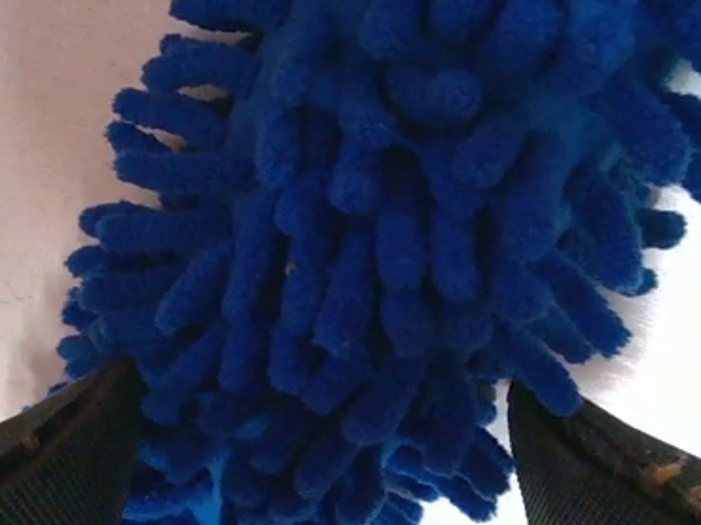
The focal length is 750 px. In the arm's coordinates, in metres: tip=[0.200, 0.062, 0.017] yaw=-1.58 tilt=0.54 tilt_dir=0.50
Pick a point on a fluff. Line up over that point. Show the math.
Fluff: pixel (400, 220)
Spot straight below the gripper: (325, 381)
Offset right in the image ~ 0.017 m
Offset up in the image ~ 0.041 m
Image right, in the arm's axes = (cos(yaw), sin(yaw)) = (cos(-1.58), sin(-1.58)) = (-0.009, -1.000)
Image up, in the arm's axes = (-sin(yaw), cos(yaw)) = (1.000, -0.009)
Move = offset right * image right + offset up * image up = 0.017 * (-0.009, -1.000) + 0.041 * (1.000, -0.009) = (0.041, -0.017) m
Target = tip + move = (0.200, 0.062) + (0.041, -0.017) = (0.241, 0.045) m
Distance to move = sqrt(0.041**2 + (-0.017)**2) = 0.044 m
Lined up before the move (within 0.02 m)? 0.044 >= 0.02, so no
